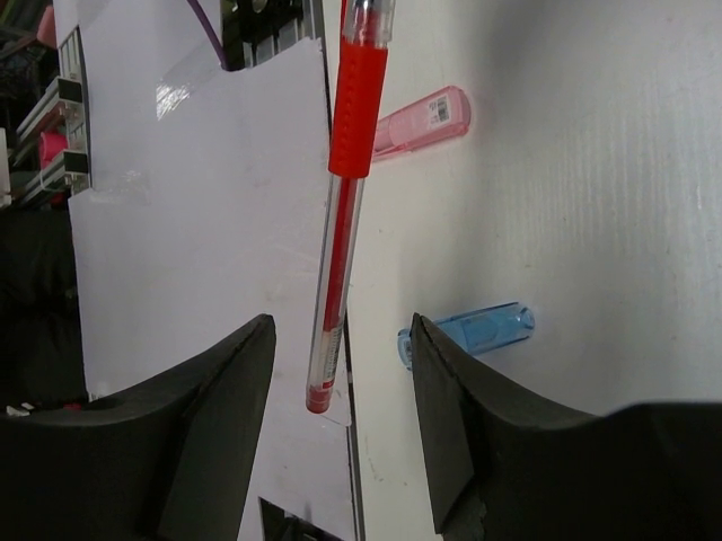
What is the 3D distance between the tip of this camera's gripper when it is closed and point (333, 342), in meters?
0.02

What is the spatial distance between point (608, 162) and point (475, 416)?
182 mm

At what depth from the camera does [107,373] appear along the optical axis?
0.66m

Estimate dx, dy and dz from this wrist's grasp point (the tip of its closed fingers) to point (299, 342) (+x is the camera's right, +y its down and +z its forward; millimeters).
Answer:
(-43, 36, 205)

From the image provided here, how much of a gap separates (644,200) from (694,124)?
3.5cm

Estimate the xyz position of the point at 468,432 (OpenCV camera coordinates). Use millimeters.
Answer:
(18, 25, 72)

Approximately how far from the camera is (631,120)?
198 mm

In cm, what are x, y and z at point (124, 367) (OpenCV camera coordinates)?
(-32.9, 12.7, 61.1)

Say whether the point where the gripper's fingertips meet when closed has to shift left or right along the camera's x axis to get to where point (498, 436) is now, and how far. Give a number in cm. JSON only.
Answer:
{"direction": "right", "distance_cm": 2.4}

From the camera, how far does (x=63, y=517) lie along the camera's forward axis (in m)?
0.05

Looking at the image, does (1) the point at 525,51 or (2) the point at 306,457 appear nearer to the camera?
(1) the point at 525,51

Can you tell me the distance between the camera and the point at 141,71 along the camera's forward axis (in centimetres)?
52.1

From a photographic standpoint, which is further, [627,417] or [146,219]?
[146,219]

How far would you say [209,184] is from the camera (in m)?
0.43

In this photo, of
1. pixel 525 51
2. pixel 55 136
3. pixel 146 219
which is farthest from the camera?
pixel 55 136

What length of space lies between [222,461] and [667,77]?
225 mm

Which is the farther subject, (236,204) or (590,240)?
(236,204)

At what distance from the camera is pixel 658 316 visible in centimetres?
19.6

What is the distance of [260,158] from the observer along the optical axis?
373 mm

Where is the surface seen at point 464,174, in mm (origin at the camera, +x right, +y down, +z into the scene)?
(59, -59, 254)

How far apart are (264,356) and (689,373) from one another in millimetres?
181

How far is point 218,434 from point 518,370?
7.44 inches

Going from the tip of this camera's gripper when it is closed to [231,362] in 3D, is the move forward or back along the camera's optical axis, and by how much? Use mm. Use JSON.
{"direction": "back", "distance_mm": 49}

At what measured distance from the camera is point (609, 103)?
203mm

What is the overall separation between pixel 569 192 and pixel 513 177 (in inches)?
1.18

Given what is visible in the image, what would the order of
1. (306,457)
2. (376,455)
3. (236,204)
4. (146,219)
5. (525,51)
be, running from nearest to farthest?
(525,51) → (376,455) → (306,457) → (236,204) → (146,219)

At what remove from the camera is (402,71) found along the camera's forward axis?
0.907 feet
